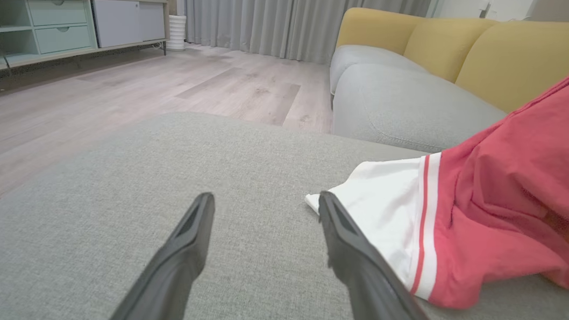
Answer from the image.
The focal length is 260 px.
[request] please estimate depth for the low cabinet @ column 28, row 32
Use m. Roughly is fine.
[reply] 1.37 m
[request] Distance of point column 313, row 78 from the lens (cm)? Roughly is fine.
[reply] 275 cm
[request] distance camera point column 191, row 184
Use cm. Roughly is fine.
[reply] 27 cm
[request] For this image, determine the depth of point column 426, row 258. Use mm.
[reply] 202 mm
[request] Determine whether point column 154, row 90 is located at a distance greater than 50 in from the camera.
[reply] yes
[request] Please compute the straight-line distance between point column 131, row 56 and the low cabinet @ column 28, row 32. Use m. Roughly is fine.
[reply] 1.16 m
